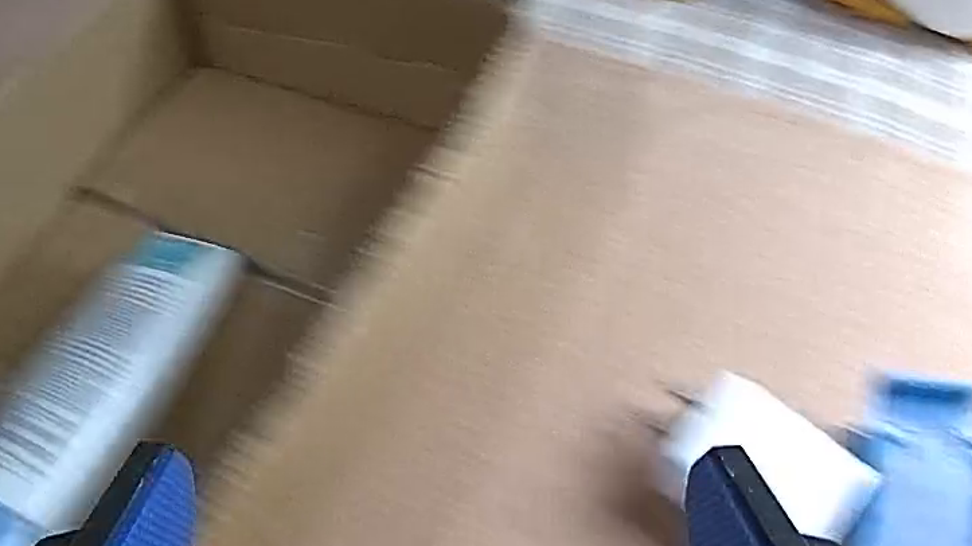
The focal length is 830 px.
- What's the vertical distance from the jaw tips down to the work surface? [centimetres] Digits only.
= 9.6
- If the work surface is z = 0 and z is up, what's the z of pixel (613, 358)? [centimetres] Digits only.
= 0.0
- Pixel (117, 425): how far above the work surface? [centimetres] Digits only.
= 2.7
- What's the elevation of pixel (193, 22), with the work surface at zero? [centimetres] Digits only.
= 2.6
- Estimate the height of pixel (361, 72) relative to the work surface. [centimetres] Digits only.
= 2.1
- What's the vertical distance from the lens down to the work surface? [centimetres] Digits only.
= 22.0
